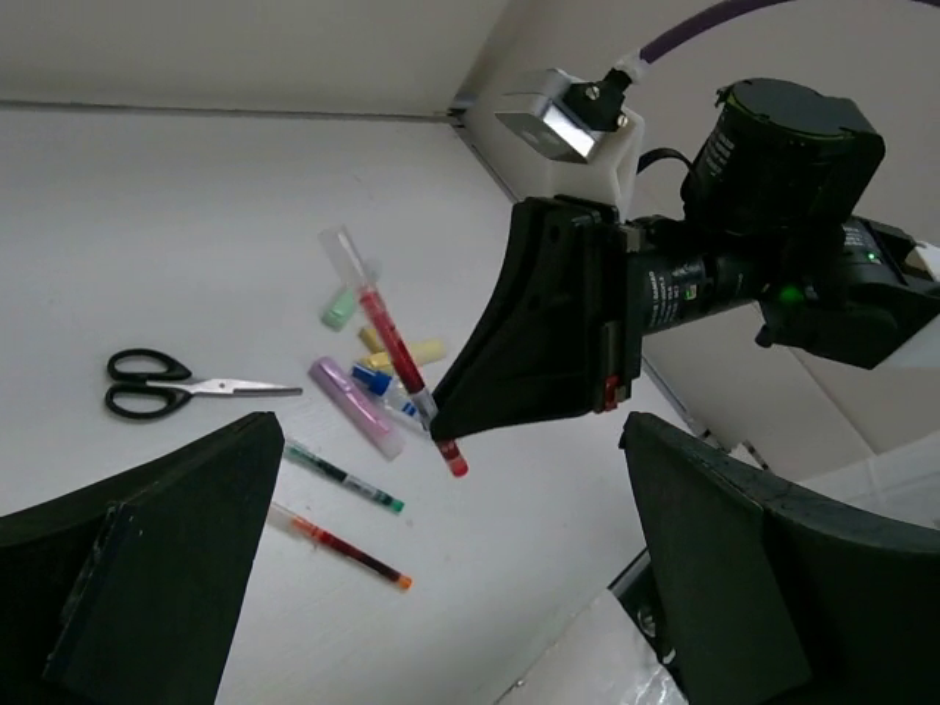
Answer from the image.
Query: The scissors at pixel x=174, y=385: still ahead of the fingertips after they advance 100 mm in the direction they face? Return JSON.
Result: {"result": true}
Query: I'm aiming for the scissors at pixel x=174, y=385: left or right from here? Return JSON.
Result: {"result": "left"}
